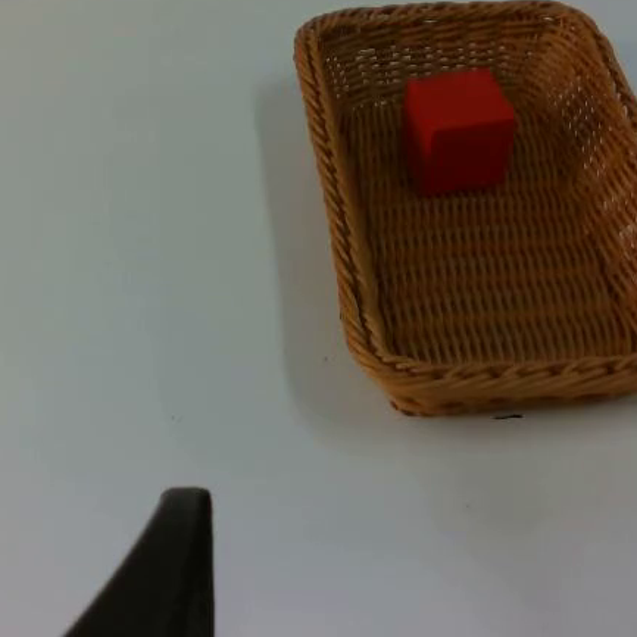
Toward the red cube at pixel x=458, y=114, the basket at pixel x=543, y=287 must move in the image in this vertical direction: up.
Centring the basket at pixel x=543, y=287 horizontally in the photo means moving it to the left.
